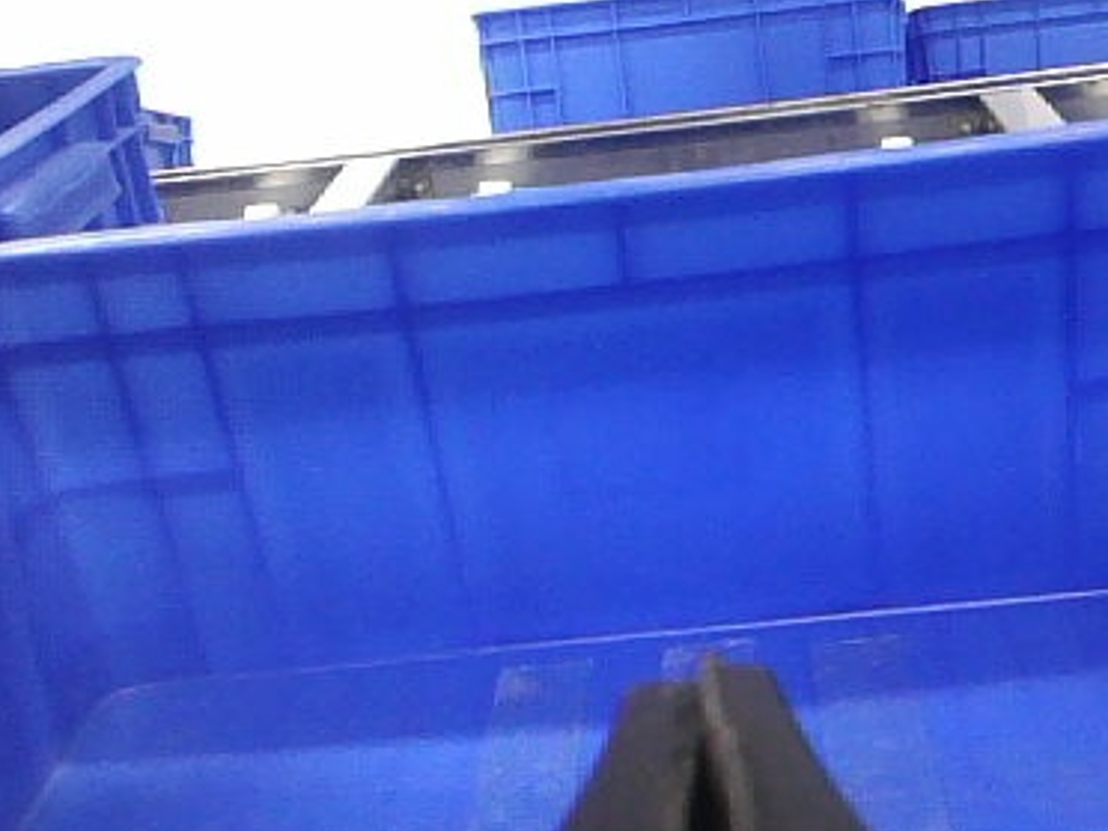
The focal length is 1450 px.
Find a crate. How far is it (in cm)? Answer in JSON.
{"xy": [817, 34], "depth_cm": 130.5}
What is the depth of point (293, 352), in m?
0.44
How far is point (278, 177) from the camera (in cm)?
104.8
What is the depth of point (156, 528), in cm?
46.6
